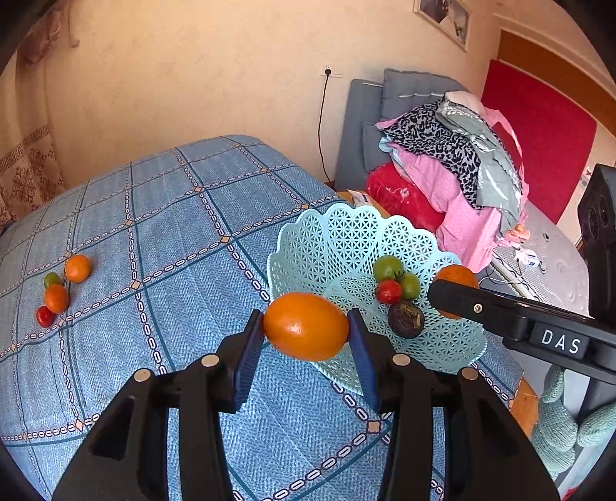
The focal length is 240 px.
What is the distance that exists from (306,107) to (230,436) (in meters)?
1.473

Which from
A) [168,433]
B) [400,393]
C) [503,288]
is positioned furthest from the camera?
[503,288]

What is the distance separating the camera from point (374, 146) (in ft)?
4.353

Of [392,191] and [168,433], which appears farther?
[392,191]

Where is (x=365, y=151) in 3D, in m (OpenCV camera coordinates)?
(0.381, -0.656, 1.373)

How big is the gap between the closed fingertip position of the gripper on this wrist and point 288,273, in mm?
79

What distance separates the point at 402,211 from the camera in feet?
4.125

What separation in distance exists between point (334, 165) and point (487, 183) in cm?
108.1

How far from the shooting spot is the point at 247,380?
0.080 m

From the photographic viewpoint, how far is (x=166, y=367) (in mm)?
171

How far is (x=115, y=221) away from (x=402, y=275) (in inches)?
16.47

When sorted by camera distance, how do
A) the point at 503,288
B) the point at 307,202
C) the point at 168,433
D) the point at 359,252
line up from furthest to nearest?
1. the point at 503,288
2. the point at 307,202
3. the point at 359,252
4. the point at 168,433

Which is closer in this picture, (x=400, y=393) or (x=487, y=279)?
(x=400, y=393)

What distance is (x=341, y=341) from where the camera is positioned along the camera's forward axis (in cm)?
10.9

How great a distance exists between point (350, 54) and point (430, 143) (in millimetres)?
744

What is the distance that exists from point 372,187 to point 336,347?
1.427 metres

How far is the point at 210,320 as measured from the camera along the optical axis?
211 mm

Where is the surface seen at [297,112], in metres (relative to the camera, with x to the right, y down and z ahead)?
(-0.050, -0.827, 1.207)

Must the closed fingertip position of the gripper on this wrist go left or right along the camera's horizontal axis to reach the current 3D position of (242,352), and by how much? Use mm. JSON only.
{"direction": "left", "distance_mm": 24}

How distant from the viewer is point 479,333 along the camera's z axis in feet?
0.550

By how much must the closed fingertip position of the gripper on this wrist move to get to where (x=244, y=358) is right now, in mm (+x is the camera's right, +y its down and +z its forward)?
(-23, 5, -48)

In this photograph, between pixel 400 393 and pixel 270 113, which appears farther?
pixel 270 113

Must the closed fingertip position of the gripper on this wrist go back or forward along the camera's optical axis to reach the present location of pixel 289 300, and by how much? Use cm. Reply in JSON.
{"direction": "back", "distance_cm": 1.8}

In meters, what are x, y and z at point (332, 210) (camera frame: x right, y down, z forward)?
(0.029, -0.048, 0.255)

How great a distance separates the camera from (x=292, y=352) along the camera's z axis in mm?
106

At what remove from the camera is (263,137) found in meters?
1.208

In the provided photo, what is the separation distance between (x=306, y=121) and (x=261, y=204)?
1189 millimetres
